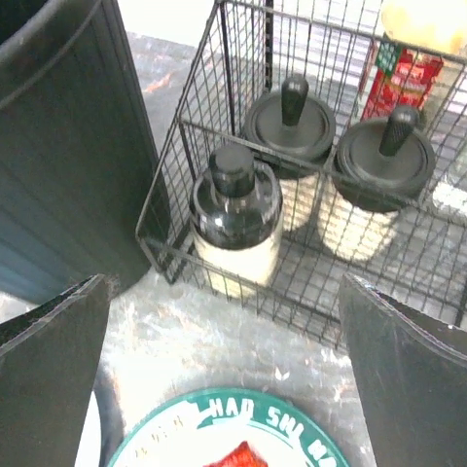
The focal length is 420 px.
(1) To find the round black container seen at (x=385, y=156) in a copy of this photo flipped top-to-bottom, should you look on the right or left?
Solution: Right
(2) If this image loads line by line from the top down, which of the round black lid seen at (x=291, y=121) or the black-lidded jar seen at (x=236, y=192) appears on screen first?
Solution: The round black lid
